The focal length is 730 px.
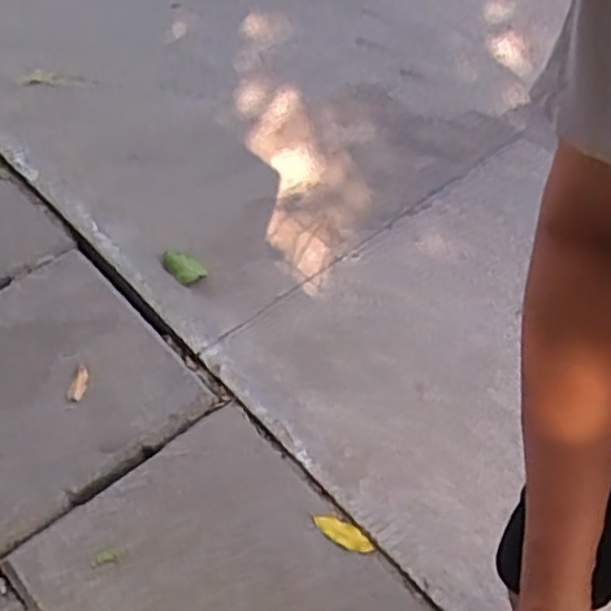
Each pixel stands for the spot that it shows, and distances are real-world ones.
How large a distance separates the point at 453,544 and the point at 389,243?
74.2 cm

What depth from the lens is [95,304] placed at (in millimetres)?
1706

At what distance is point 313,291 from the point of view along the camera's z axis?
166.2 centimetres

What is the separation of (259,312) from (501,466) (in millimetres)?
619

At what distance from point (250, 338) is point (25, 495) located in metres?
0.54

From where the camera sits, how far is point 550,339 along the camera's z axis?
0.44 m

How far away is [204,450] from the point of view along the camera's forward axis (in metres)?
1.43

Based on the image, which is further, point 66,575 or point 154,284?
point 154,284

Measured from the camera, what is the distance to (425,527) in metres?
1.30

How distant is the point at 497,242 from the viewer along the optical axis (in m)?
1.72

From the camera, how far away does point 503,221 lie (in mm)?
1751

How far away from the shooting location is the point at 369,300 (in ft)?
5.39

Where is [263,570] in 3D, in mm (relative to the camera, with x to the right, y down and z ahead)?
(-75, 470, 1271)

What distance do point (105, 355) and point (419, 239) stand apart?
29.97 inches

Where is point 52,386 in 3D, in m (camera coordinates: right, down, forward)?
(-0.531, 0.172, 1.552)

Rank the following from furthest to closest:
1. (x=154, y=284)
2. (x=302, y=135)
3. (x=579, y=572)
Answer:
1. (x=302, y=135)
2. (x=154, y=284)
3. (x=579, y=572)

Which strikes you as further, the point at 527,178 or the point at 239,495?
the point at 527,178

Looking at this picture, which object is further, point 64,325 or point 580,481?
point 64,325

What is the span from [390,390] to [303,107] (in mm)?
935

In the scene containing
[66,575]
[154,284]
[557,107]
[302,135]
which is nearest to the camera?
[557,107]

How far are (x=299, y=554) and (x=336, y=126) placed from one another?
1177mm

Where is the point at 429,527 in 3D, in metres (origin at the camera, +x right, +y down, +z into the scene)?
(0.226, 0.404, 1.296)

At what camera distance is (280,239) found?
1.76 metres
